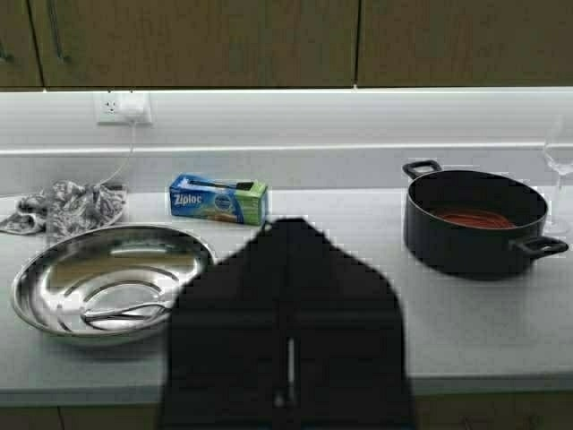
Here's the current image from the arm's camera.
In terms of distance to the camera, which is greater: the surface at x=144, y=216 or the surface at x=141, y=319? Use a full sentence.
Of the surface at x=144, y=216 and the surface at x=141, y=319, the one with the larger depth is the surface at x=144, y=216.

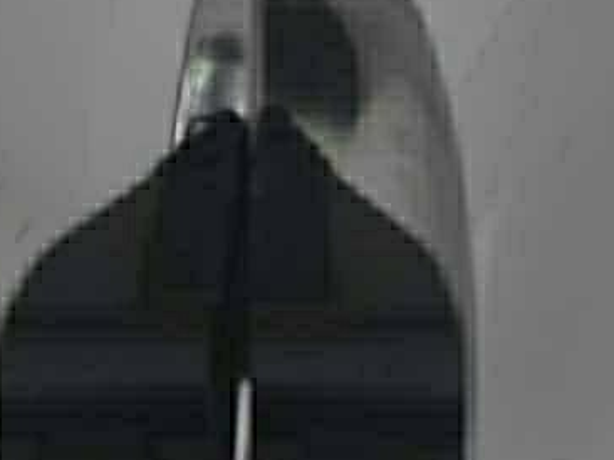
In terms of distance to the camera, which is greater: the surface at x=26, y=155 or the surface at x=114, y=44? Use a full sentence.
Of the surface at x=26, y=155 and the surface at x=114, y=44, the one with the larger depth is the surface at x=26, y=155.

